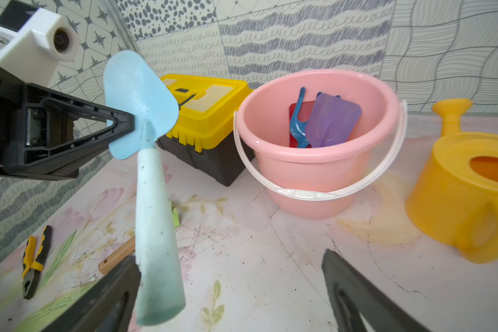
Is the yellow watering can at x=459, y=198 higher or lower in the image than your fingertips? higher
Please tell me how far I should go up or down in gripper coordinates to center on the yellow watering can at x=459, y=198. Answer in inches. down: 2.4 in
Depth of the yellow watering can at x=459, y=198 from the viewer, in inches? around 9.2 in
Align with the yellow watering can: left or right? right
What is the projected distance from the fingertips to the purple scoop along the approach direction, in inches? around 10.4 in
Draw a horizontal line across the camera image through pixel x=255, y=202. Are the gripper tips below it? yes
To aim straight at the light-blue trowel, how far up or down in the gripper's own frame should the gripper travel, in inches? up: 2.2 in
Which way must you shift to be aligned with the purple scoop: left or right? right
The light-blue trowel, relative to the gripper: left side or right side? left
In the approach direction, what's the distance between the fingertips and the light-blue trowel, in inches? around 4.4 in
